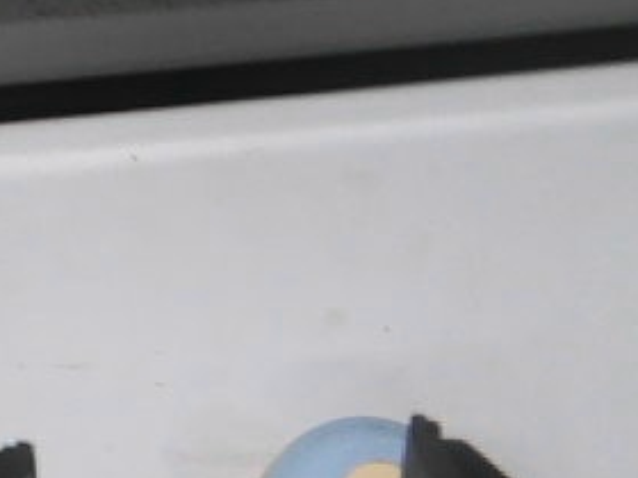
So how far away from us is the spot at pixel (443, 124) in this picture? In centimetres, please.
Seen from the camera, the spot at pixel (443, 124) lies at a depth of 38.0cm.
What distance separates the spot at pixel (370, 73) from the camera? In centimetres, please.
In this image, the depth of the spot at pixel (370, 73) is roughly 38.8cm.
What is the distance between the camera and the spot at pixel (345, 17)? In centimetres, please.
In camera coordinates, the spot at pixel (345, 17) has a depth of 36.0cm.
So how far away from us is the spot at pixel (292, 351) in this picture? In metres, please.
The spot at pixel (292, 351) appears at a camera distance of 0.335m.
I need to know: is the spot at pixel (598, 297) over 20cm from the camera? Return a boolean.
true
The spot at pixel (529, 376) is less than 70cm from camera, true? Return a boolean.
true
